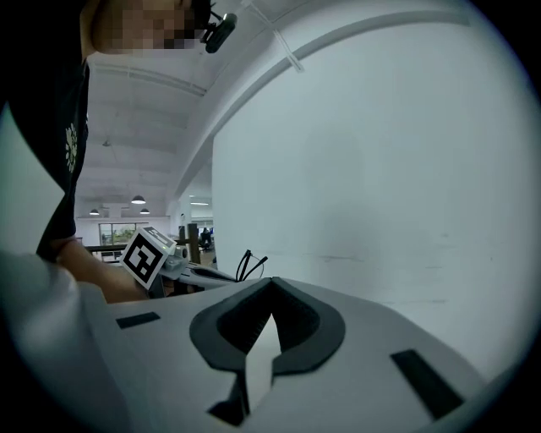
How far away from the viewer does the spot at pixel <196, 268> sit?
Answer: around 20.5 cm
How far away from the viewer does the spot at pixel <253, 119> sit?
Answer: around 73.2 cm
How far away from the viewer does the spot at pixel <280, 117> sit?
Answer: around 57.9 cm
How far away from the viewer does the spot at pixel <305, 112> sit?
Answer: around 48.0 cm
